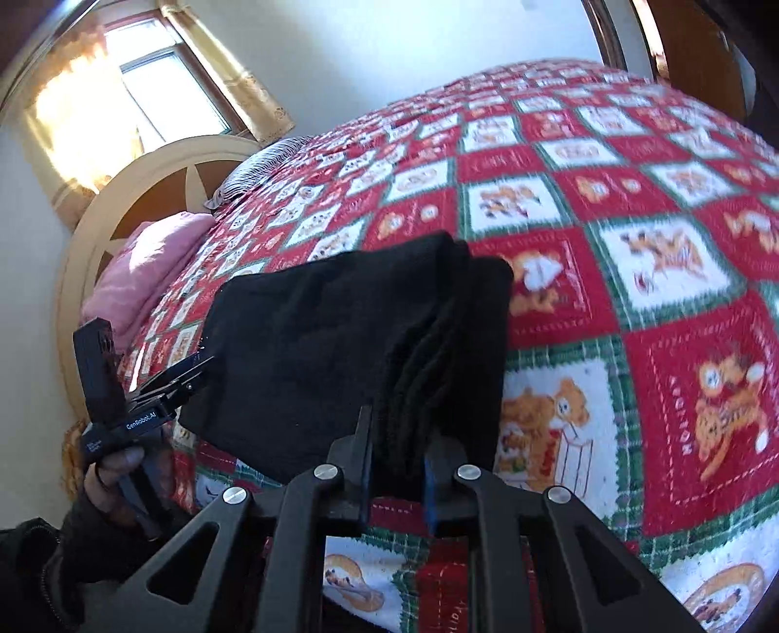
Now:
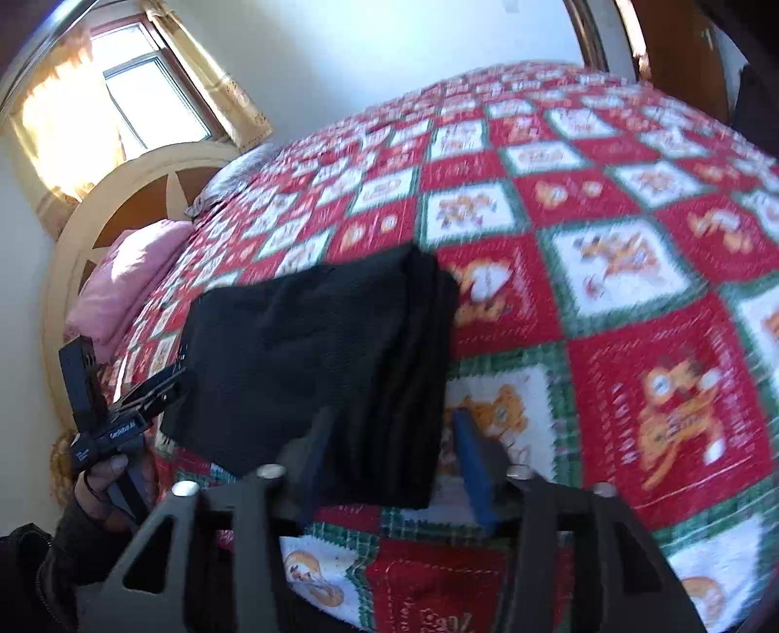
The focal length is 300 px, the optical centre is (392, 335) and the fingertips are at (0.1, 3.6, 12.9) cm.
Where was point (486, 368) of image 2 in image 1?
[544, 361]
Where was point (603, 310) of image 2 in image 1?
[655, 305]
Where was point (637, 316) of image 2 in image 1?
[686, 311]
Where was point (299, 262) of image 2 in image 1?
[333, 250]
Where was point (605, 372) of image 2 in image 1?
[660, 366]
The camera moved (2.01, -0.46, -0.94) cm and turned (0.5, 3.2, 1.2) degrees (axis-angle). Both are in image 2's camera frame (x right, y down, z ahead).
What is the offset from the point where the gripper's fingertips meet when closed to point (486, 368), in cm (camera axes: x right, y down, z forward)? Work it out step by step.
Same point in image 1: (544, 361)
Lens distortion: too large to triangulate
Depth by eye ≈ 14.7 cm
Right of the camera ≈ 4.8 cm
Down from the camera ≈ 1.7 cm
From the fingertips = (right, down, depth) − fingertips = (4.8, 1.7, 14.7) − (0.1, 3.6, 12.9) = (4.7, -1.9, 1.8) cm
If I closed now, would that point be between the fingertips? no
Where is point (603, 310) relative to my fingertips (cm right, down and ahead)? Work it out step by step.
Same point in image 1: (655, 305)
Lens distortion: too large to triangulate
Depth by eye ≈ 12.7 cm
Right of the camera ≈ 11.0 cm
Down from the camera ≈ -1.3 cm
From the fingertips = (right, down, depth) − fingertips = (11.0, -1.3, 12.7) − (0.1, 3.6, 12.9) = (10.9, -4.9, -0.2) cm
If I closed now, would that point be between the fingertips? no
